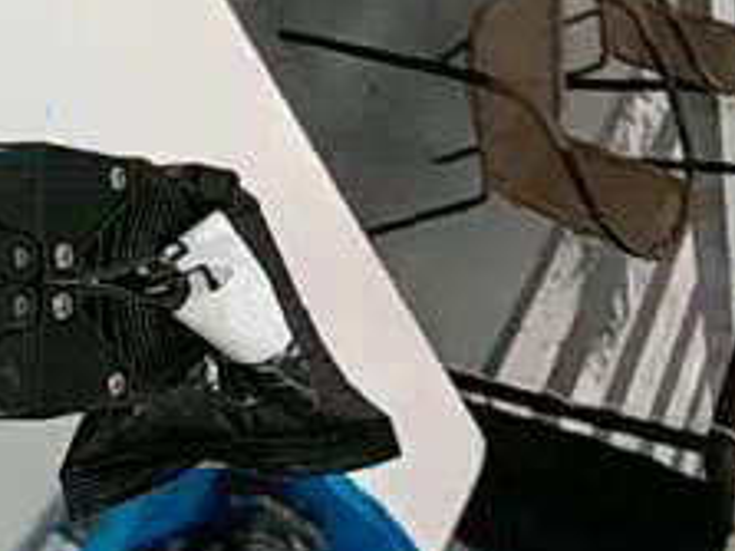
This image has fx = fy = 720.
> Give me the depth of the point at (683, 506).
Roughly 64.5in
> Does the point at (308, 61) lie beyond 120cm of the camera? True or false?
True
